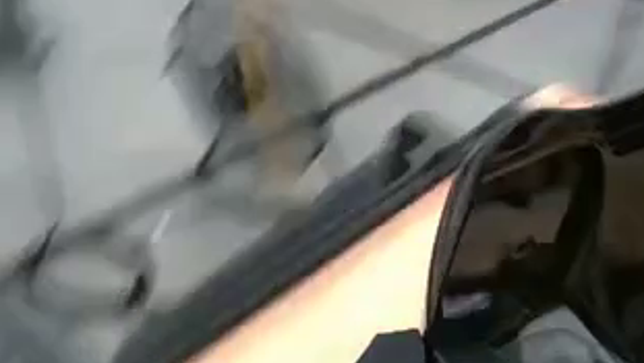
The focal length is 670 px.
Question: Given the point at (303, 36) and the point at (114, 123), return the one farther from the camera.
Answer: the point at (303, 36)

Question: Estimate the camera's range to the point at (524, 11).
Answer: approx. 3.38 meters

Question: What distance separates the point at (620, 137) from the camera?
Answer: approx. 0.12 meters

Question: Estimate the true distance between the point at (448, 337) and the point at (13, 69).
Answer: approx. 2.90 meters

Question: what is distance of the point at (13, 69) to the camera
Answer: approx. 2.68 meters

